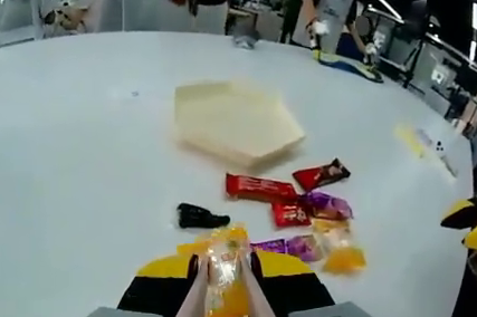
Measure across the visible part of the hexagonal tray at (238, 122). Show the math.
Physical span ≈ 20.2 cm
Edges: (175, 96), (295, 145)
Span in the image = √((295 − 175)² + (145 − 96)²) = 130 px
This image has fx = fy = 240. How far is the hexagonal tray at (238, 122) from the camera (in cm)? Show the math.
Depth = focal length × physical span ÷ span in the image = 240 × 20.2 ÷ 130 = 37.3 cm
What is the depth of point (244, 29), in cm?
86.1
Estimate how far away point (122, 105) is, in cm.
37.3
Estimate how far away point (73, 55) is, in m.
0.54
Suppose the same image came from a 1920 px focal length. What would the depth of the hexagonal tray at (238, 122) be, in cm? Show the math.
Depth = focal length × physical span ÷ span in the image = 1920 × 20.2 ÷ 130 = 298.3 cm
